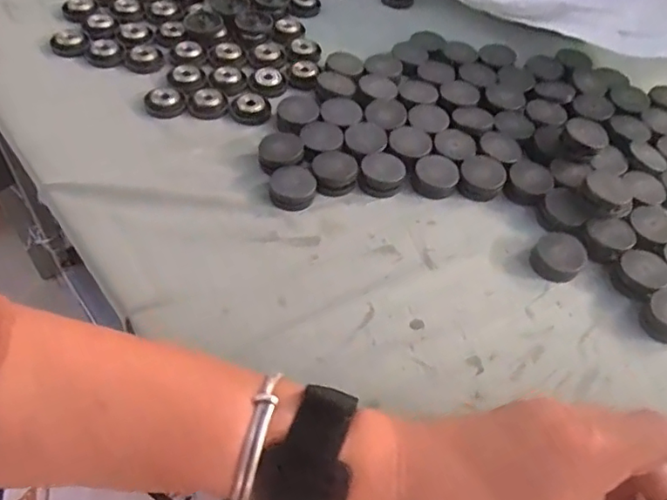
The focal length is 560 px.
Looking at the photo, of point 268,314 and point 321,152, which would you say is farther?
point 321,152

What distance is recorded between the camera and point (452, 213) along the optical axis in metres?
0.418

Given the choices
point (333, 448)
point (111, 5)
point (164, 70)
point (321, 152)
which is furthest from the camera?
point (111, 5)

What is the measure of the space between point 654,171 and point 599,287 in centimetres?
12.6

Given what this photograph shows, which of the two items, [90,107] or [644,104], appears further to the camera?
[644,104]

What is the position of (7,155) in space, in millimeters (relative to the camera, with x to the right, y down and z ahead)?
(-470, -136, 801)

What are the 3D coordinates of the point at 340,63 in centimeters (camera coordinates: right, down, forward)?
(0.5, -16.1, 50.0)

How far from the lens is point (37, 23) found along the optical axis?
511 mm

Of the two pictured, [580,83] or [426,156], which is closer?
[426,156]

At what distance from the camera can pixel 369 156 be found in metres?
0.432

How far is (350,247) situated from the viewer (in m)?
0.386

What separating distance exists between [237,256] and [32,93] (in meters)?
0.231

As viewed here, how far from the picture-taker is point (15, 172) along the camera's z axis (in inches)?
31.78

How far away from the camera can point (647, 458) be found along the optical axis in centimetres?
20.7

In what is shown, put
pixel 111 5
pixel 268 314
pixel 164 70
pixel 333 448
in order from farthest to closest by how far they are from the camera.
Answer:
pixel 111 5
pixel 164 70
pixel 268 314
pixel 333 448

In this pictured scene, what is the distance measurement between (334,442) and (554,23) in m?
0.493

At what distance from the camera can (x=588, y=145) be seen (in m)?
0.438

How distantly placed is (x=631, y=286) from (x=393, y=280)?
0.162m

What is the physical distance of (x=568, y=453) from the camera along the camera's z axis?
202 millimetres

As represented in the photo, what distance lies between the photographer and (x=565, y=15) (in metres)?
0.549

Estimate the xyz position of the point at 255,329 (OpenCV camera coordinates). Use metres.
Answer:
(-0.047, 0.048, 0.333)

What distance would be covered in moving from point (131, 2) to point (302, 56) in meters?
0.176

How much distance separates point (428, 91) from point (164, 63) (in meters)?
0.227
